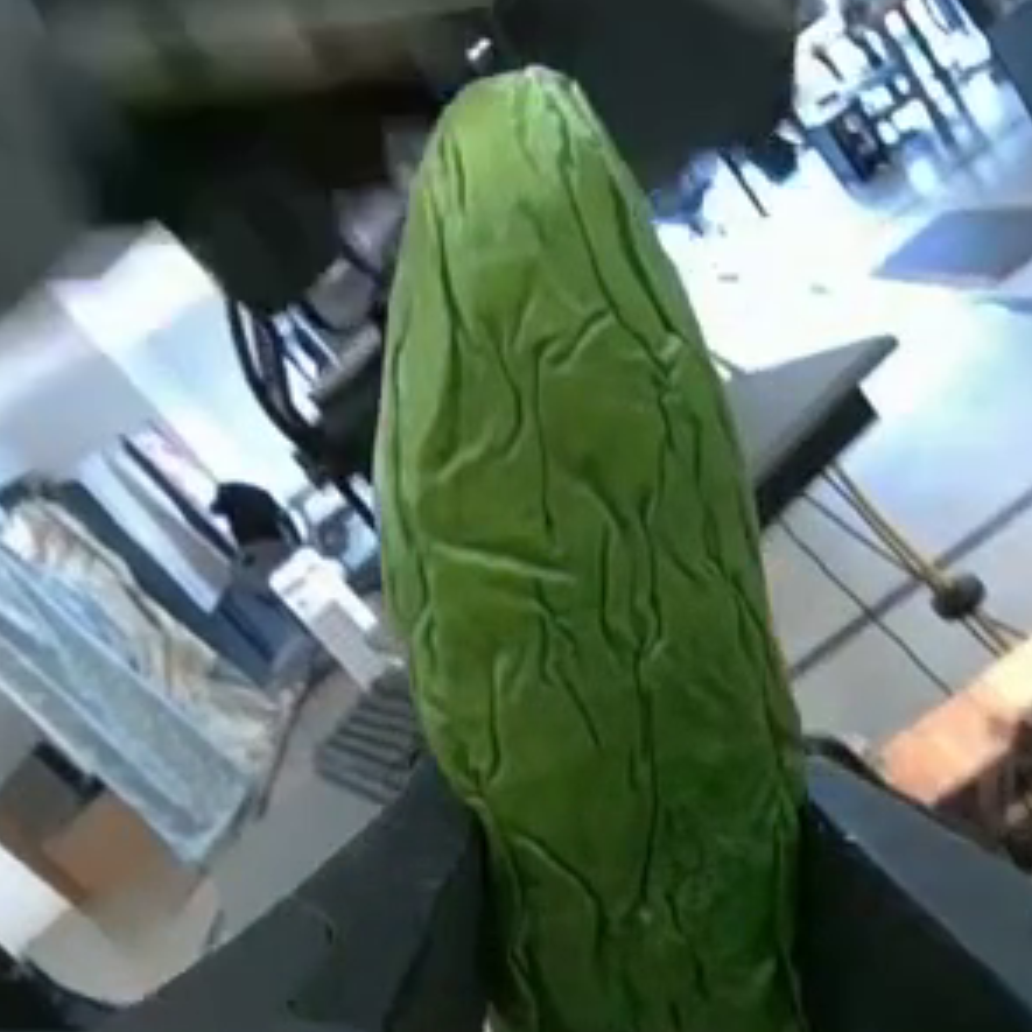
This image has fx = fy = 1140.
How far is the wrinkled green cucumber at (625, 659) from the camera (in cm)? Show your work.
Physical size ≈ 2.9 cm
Edges: (413, 704), (770, 629)
Size in the image = √((770 − 413)² + (704 − 629)²) = 365 px
Depth = focal length × physical size / size in the image = 1140 × 2.9 / 365 = 9.1 cm
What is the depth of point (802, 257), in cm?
524.9
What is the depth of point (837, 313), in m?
4.755
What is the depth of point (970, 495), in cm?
282.8
